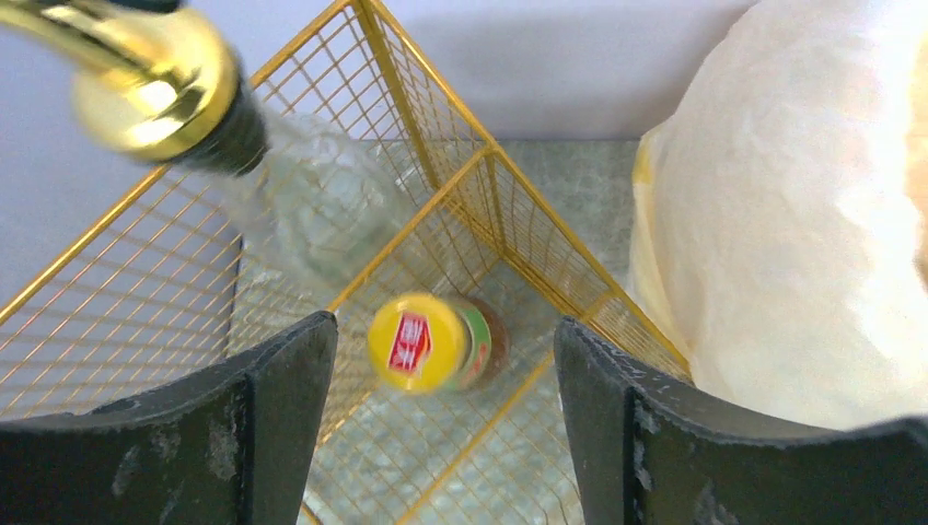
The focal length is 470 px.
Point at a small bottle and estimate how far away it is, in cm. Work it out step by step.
Position in the image: (436, 338)
Edges: (438, 298), (438, 391)
Apparent size = 391 − 298 = 93 px
Actual size ≈ 3.1 cm
Distance = focal length × actual size ÷ apparent size = 470 × 3.1 ÷ 93 = 15.7 cm
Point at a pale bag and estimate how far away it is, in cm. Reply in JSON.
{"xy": [781, 246], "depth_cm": 14.3}
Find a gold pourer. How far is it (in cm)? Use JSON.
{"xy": [165, 108], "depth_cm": 9.9}
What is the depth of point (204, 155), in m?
0.111
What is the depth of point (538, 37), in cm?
30.8
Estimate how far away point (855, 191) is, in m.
0.127
